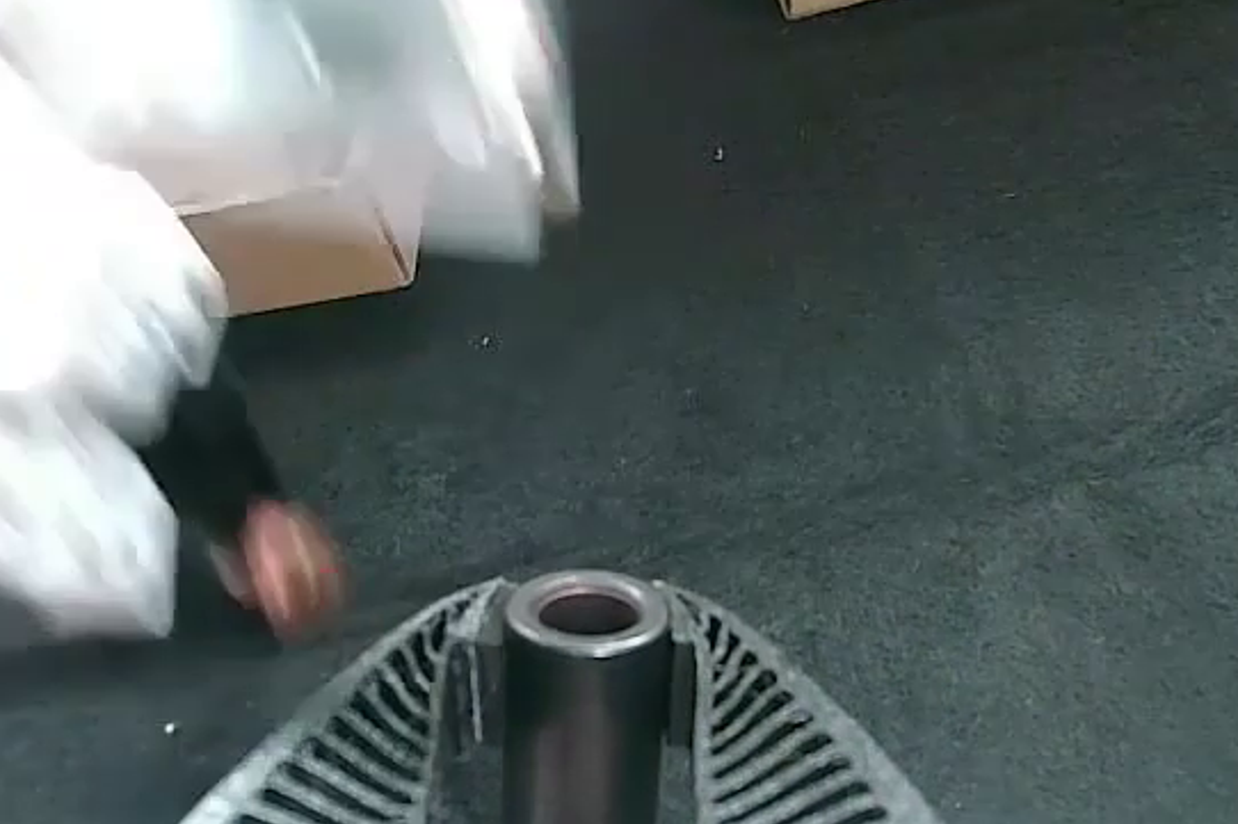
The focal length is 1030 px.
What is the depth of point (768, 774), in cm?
9.9
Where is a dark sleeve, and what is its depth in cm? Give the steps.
Location: (585, 724)
Endpoints: (505, 740), (663, 740)
Apparent size = 663 − 505 = 158 px
Physical size ≈ 1.9 cm
Depth = focal length × physical size ÷ apparent size = 1030 × 1.9 ÷ 158 = 12.4 cm
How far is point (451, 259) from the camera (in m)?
0.324
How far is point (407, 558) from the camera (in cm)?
25.9
